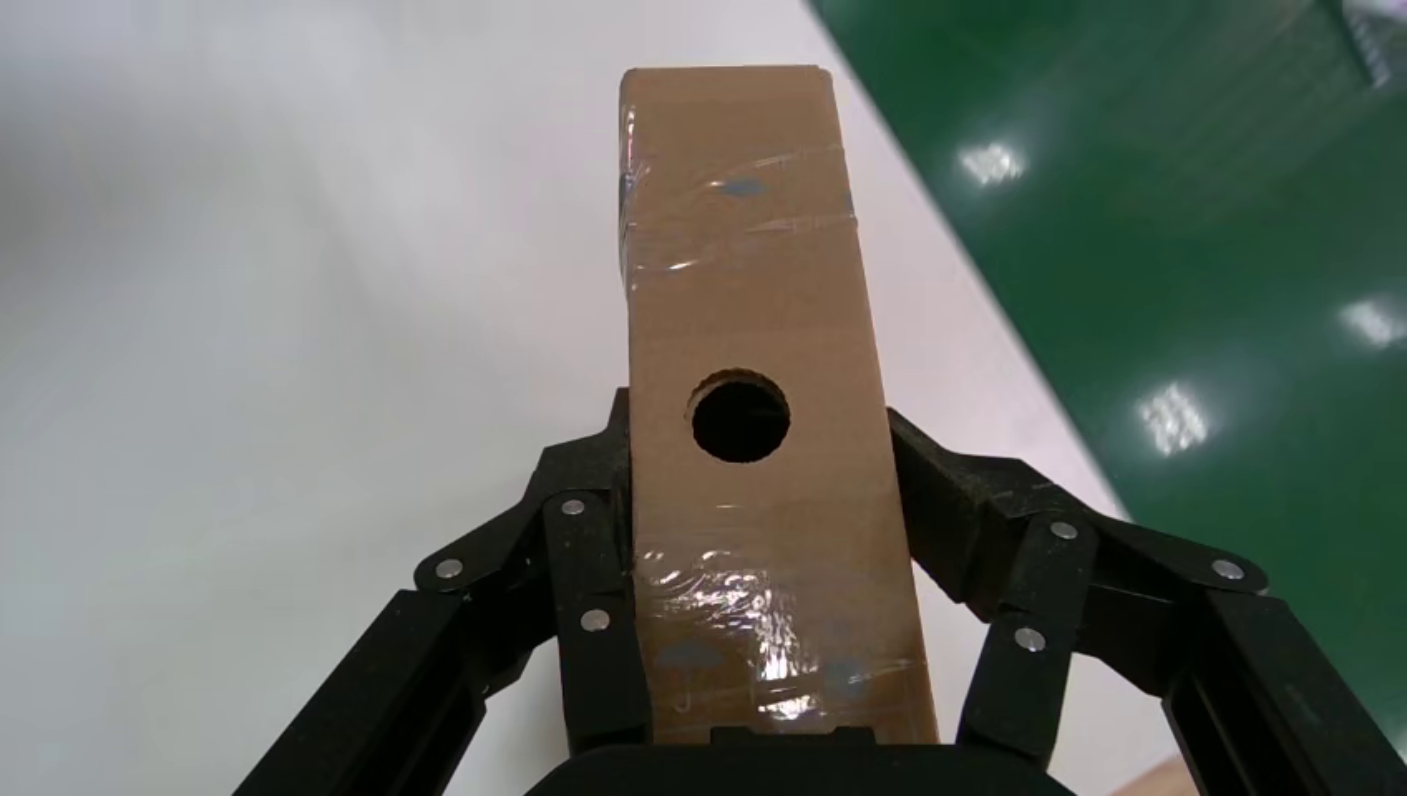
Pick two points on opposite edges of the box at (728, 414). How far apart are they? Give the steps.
Actual size ≈ 4.7 cm
Endpoints: (631, 430), (882, 390)
Apparent size = √((882 − 631)² + (430 − 390)²) = 254 px
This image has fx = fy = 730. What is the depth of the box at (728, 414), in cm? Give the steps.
Depth = focal length × actual size / apparent size = 730 × 4.7 / 254 = 13.5 cm
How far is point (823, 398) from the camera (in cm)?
13.5
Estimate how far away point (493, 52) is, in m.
0.471
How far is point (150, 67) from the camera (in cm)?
43.4
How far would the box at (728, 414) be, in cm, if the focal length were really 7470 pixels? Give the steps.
Depth = focal length × actual size / apparent size = 7470 × 4.7 / 254 = 138.2 cm
